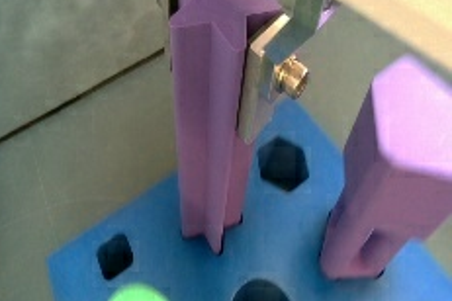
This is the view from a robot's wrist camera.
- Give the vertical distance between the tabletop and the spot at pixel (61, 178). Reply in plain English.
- The spot at pixel (61, 178) is 0.0 cm above the tabletop.
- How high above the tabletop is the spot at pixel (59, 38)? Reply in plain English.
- Measured up from the tabletop, the spot at pixel (59, 38) is at 4.5 cm.
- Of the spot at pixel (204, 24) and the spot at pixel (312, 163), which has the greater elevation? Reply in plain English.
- The one that's higher is the spot at pixel (204, 24).
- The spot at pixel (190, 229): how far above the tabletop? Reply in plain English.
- Relative to the tabletop, the height of the spot at pixel (190, 229) is 6.3 cm.
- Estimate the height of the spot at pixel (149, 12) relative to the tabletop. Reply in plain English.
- Relative to the tabletop, the height of the spot at pixel (149, 12) is 3.5 cm.
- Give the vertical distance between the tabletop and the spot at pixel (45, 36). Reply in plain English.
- The spot at pixel (45, 36) is 5.0 cm above the tabletop.
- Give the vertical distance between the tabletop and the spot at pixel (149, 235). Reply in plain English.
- The spot at pixel (149, 235) is 4.9 cm above the tabletop.
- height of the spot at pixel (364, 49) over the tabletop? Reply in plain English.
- The spot at pixel (364, 49) is 0.0 cm above the tabletop.
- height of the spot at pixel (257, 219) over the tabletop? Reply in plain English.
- The spot at pixel (257, 219) is 4.9 cm above the tabletop.
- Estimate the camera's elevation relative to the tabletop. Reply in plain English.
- The lens's height over the tabletop is 25.2 cm.
